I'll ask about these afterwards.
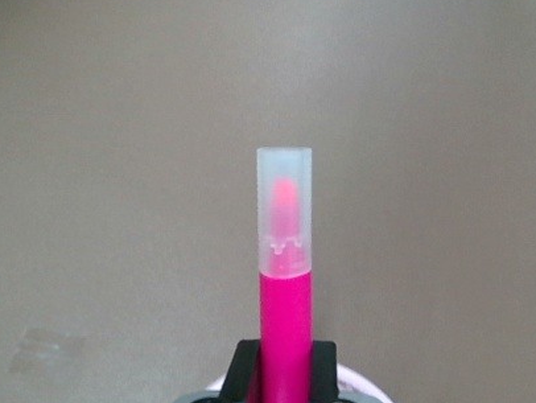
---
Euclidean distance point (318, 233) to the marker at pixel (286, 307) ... 178 mm
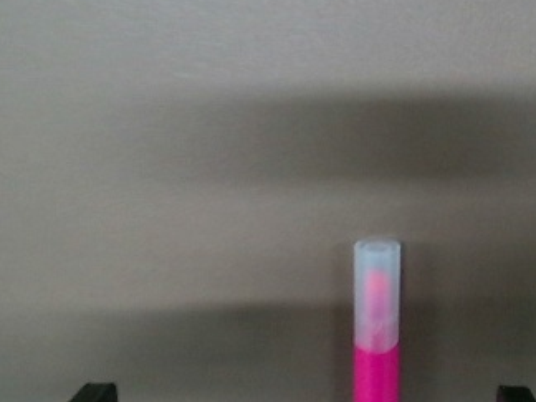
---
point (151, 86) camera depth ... 211 mm
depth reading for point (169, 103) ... 212 mm
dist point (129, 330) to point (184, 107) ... 82 mm
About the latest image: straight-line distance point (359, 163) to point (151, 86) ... 72 mm
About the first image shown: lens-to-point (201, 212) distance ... 317 mm
